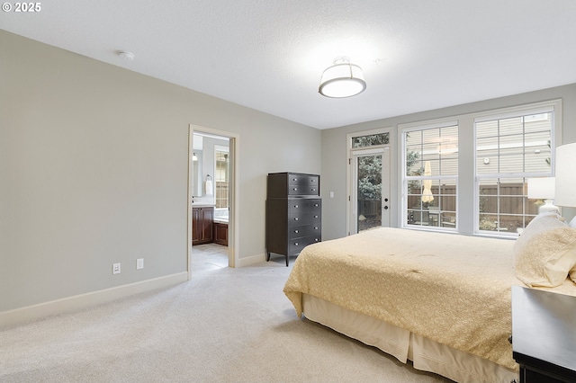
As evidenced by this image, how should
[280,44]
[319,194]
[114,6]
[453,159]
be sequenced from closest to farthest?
[114,6] < [280,44] < [453,159] < [319,194]

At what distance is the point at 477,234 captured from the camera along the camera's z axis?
4.03 metres

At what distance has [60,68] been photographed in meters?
2.56

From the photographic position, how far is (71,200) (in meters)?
2.62

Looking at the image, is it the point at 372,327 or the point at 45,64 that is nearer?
the point at 372,327

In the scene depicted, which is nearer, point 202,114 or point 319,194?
point 202,114

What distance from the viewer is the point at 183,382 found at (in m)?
1.65

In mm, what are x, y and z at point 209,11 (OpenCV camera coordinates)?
(-589, -1351, 2016)

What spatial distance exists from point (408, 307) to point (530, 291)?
0.79 metres

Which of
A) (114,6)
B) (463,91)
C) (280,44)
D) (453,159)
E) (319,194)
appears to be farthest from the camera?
(319,194)

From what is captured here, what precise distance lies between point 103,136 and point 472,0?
3.44 meters

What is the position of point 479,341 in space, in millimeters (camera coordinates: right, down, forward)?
(1047, 820, 1474)

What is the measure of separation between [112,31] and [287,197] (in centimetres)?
287

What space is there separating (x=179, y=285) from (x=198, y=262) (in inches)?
43.0

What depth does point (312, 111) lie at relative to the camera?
4.53 meters

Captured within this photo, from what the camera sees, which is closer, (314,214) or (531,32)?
(531,32)

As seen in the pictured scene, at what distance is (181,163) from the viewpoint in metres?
3.46

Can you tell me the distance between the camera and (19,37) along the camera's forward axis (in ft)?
7.70

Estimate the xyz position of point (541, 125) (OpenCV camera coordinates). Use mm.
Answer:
(3412, -891, 3627)

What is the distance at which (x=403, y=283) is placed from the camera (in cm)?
178

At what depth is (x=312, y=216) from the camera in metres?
4.75

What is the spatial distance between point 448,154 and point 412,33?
267cm

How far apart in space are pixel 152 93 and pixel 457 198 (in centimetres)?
456
